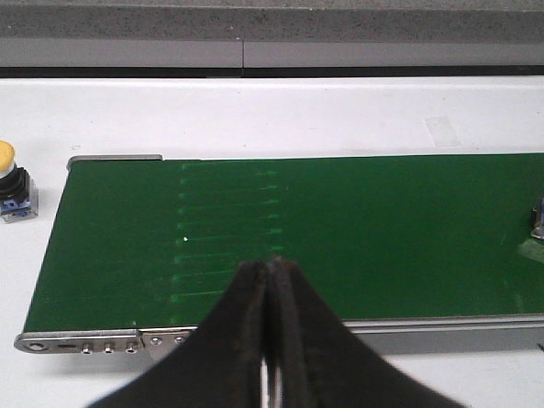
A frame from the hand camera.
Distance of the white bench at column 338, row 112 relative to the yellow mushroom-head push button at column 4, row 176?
351 millimetres
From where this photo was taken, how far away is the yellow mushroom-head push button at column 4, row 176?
380 millimetres
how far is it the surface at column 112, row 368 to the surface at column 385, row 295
214 millimetres
